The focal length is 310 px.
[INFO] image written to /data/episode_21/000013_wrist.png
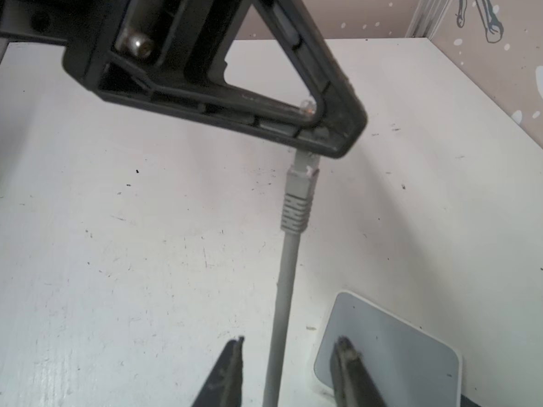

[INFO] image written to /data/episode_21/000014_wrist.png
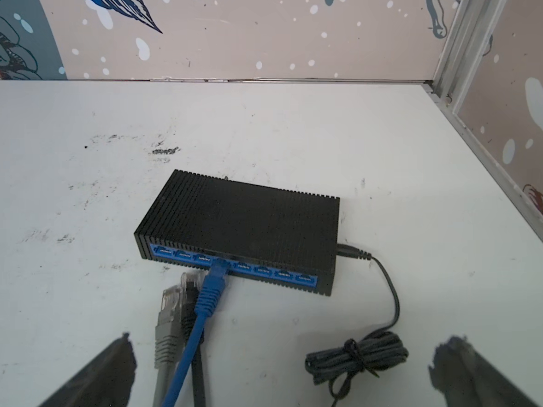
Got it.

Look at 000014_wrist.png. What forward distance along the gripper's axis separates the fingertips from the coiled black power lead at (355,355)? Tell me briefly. About 4.9 centimeters.
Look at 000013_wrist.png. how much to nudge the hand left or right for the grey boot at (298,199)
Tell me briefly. Close to 0.5 centimeters to the right.
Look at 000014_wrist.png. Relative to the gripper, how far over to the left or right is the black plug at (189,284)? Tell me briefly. 6.4 centimeters to the left, more or less.
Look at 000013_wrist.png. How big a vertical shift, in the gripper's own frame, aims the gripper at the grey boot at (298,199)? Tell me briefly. Just 3.2 centimeters up.
